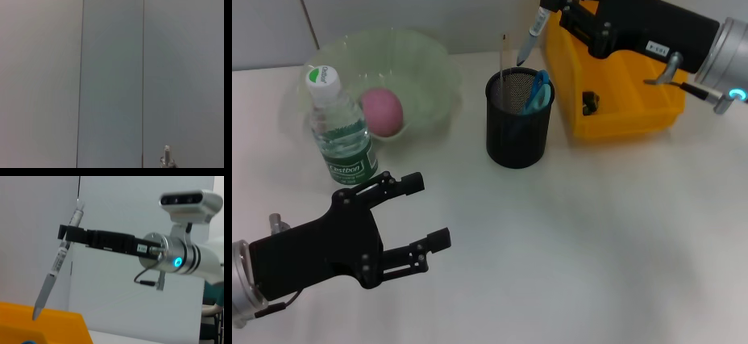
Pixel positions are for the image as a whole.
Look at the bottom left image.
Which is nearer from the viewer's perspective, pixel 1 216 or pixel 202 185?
pixel 1 216

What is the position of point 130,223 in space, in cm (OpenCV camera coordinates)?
(5.7, -11.1, 86.2)

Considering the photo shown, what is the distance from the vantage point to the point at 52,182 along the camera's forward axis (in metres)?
0.752

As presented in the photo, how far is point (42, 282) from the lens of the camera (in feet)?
2.489

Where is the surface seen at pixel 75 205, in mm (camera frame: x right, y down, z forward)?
(-113, -170, 903)

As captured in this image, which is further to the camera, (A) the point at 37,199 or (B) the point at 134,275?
(B) the point at 134,275

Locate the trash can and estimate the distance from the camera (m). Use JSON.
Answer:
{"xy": [65, 332], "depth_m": 0.543}

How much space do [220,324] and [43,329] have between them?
185.7 cm

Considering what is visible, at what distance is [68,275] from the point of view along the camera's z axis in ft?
2.988

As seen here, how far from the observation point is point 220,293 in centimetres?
152.7

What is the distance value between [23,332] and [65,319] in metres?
0.124

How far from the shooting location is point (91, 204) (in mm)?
898

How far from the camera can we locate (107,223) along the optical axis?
2.898ft

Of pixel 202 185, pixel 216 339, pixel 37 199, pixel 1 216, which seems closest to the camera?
pixel 1 216

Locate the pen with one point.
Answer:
[56,275]

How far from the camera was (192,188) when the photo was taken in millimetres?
807

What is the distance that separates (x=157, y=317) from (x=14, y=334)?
499 mm

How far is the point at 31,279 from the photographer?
711 millimetres

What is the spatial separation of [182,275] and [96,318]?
0.293m
